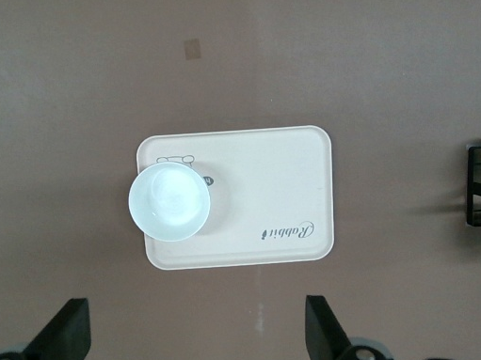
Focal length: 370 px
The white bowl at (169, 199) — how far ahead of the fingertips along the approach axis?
0.408 metres along the approach axis.
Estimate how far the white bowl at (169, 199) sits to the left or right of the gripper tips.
It's 0.073 metres left.
